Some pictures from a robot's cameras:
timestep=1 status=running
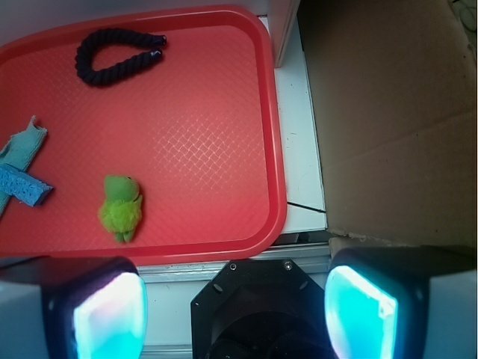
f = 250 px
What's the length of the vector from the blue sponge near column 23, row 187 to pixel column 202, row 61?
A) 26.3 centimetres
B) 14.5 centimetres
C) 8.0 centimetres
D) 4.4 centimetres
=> A
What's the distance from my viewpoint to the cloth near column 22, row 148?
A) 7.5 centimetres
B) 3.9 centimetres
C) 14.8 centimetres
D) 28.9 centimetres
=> D
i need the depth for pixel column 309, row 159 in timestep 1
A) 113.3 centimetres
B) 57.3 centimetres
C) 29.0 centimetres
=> C
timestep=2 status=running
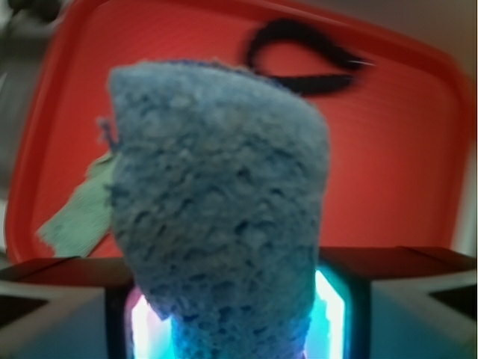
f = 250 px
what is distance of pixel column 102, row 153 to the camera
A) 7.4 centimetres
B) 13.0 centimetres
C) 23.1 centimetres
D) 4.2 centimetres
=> C
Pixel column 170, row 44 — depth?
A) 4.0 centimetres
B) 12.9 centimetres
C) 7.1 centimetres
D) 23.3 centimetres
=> D
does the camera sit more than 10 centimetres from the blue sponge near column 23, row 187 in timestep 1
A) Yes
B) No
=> A
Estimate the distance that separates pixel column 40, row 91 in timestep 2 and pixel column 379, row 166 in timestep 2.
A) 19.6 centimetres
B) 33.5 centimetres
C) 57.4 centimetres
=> B
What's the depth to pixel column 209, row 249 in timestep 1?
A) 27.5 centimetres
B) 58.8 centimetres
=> A
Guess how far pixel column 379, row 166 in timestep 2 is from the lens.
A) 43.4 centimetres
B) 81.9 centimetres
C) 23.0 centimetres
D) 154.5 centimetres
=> C
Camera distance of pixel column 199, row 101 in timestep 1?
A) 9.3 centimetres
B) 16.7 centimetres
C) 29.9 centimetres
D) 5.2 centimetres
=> C
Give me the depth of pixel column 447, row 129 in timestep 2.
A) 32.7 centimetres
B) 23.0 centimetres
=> B
